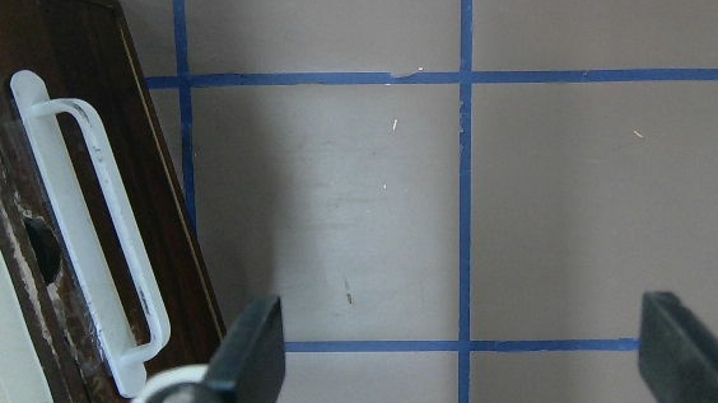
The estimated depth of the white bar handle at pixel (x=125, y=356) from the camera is 355 millimetres.
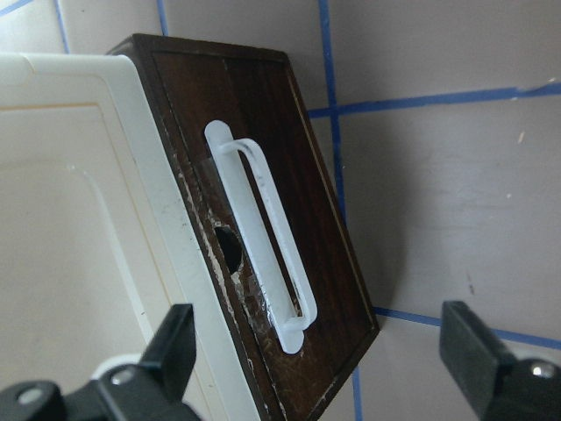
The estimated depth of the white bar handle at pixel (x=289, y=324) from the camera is 339 millimetres.
